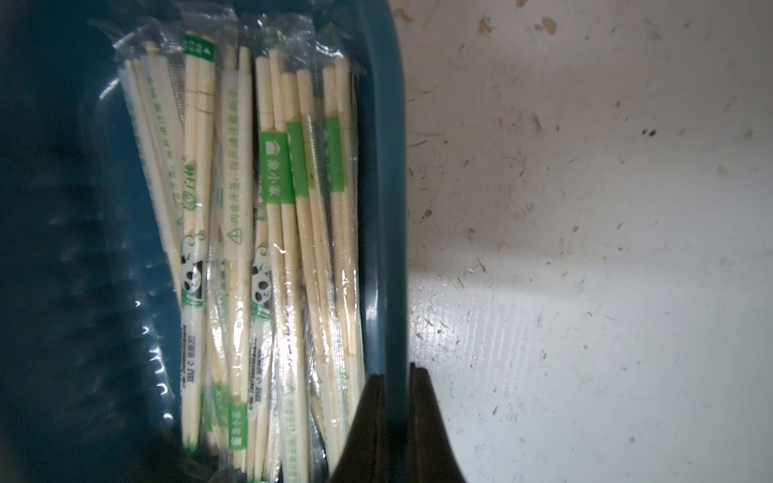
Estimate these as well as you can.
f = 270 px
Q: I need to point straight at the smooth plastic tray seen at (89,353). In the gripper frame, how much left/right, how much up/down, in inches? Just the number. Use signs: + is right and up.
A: -5.9, -0.8
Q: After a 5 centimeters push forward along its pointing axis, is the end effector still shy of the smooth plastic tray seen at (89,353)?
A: nope
